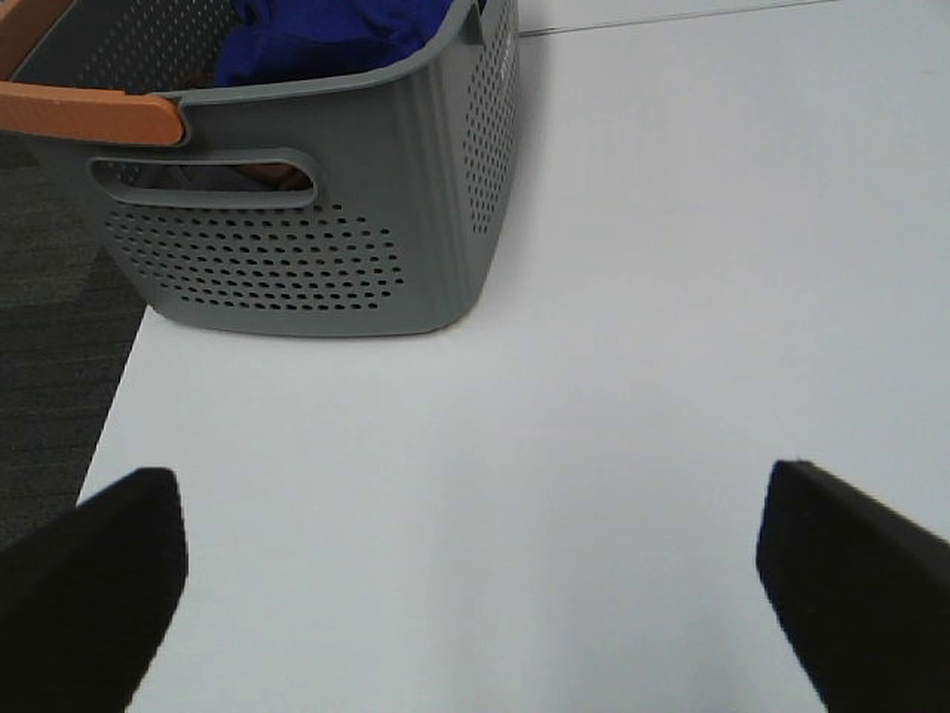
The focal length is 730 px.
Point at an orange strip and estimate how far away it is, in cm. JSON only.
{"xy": [89, 112], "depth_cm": 33.7}
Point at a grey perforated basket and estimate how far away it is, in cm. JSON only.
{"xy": [328, 223], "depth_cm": 38.7}
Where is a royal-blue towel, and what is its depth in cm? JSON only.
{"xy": [334, 30], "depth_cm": 53.6}
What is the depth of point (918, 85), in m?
0.575
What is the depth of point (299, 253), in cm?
40.8
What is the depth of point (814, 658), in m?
0.107
